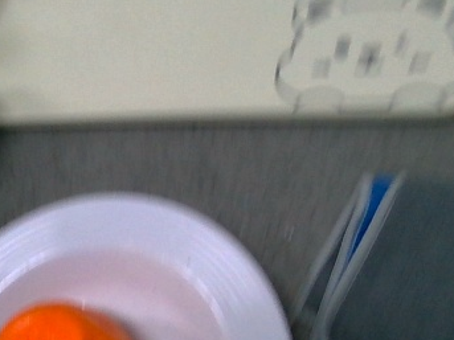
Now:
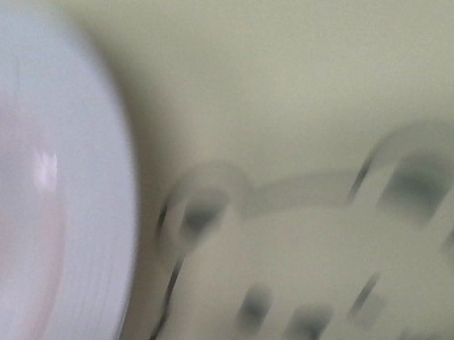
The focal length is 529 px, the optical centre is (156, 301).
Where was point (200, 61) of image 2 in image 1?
out of view
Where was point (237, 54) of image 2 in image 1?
out of view
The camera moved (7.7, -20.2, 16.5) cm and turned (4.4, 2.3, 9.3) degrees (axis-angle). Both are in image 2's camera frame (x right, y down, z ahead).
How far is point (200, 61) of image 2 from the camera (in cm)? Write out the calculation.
Match in image 1: out of view, so can't triangulate
Estimated depth ≈ 21.7 cm
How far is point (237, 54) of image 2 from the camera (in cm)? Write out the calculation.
Match in image 1: out of view, so can't triangulate
Estimated depth ≈ 21.4 cm
